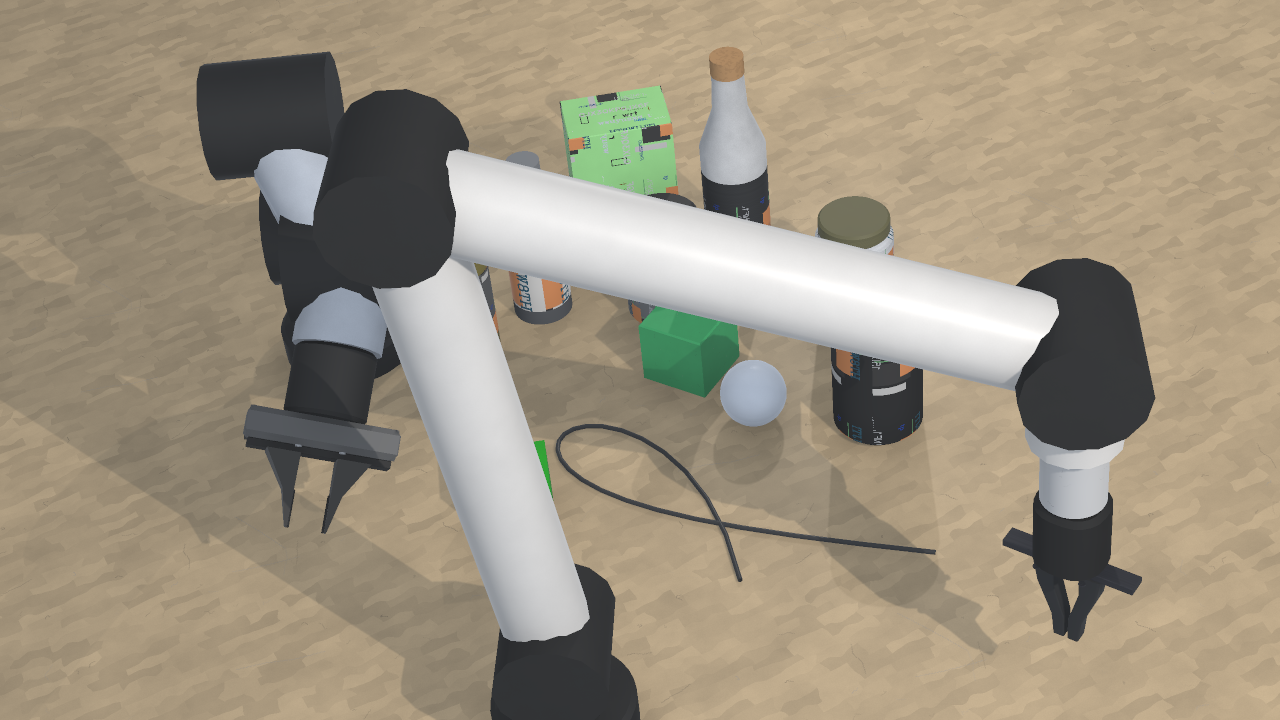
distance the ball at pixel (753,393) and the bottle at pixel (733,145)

0.8 feet

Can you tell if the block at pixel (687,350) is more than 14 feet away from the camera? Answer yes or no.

no

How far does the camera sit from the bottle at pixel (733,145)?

6.2 feet

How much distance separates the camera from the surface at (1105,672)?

5.3 feet

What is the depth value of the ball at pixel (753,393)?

5.9 feet

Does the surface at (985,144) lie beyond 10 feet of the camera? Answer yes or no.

no

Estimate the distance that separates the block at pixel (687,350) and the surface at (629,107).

0.8 feet

